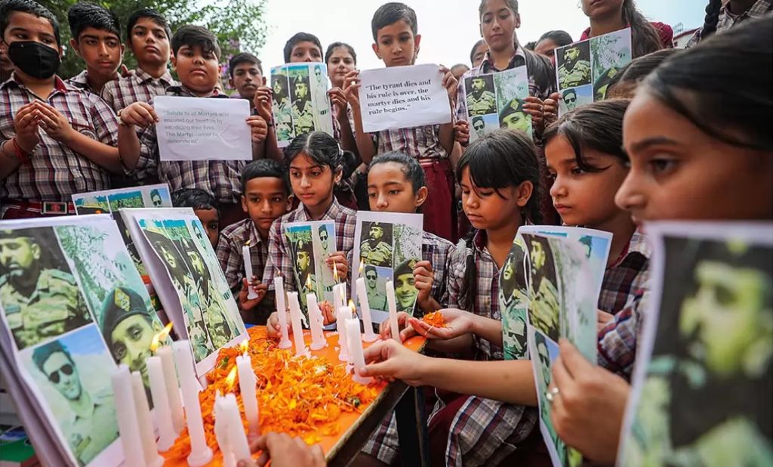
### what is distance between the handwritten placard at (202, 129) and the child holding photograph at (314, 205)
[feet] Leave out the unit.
1.4

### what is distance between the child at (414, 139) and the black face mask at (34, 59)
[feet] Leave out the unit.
3.9

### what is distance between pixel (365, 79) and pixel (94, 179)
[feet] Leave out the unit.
2.9

